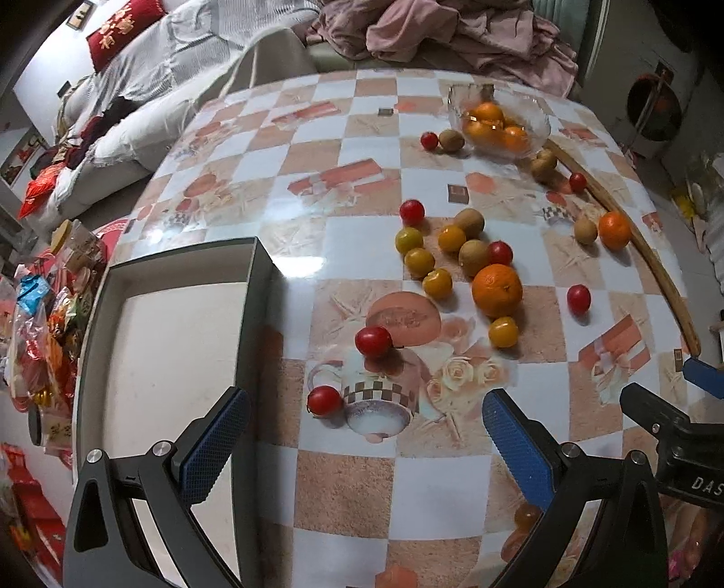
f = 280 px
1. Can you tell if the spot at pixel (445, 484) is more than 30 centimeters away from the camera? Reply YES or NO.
NO.
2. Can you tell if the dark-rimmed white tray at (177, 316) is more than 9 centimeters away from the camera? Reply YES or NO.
YES.
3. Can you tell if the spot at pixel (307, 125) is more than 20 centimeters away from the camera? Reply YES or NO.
YES.
